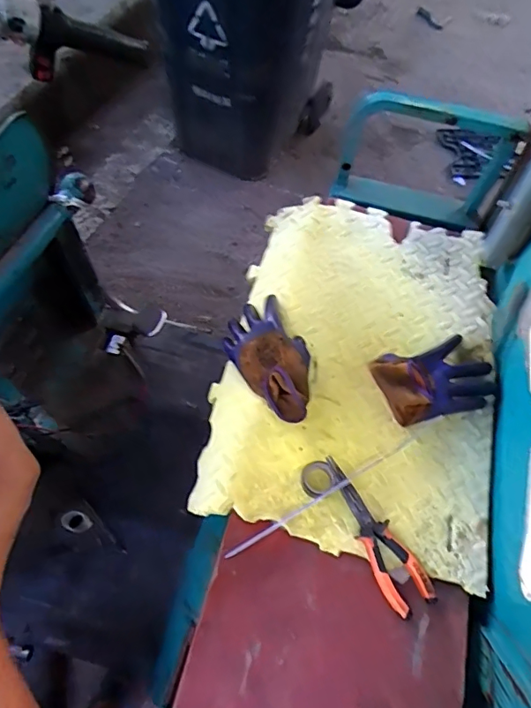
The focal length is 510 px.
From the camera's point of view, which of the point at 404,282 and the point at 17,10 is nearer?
the point at 17,10

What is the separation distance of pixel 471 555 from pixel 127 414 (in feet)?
2.401

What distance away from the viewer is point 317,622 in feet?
1.897

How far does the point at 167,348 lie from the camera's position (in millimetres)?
1218

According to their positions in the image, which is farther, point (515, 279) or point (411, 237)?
point (411, 237)

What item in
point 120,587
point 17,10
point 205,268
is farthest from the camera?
point 205,268

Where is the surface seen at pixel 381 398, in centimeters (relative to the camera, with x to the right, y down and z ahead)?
(16.1, 6.2, 70.3)

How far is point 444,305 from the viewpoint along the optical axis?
0.806 meters

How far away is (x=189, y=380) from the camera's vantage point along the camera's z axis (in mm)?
1230

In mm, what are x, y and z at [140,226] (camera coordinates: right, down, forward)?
(-425, -434, 1719)

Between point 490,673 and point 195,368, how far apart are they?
82.3 cm

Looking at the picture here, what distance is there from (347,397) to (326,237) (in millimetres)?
317

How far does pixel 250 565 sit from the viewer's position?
603 millimetres

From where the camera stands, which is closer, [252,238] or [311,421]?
[311,421]

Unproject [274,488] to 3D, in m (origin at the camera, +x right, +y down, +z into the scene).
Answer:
(0.012, 0.172, 0.646)

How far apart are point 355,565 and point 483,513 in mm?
182

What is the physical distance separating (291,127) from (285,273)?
130.2cm

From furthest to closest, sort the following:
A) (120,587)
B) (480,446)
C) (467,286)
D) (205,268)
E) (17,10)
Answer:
(205,268)
(120,587)
(467,286)
(480,446)
(17,10)

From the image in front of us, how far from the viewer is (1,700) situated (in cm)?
25.6

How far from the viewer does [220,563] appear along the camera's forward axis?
23.66 inches

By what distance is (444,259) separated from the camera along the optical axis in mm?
860

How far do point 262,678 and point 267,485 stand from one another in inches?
8.22

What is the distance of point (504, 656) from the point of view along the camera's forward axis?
0.540 meters
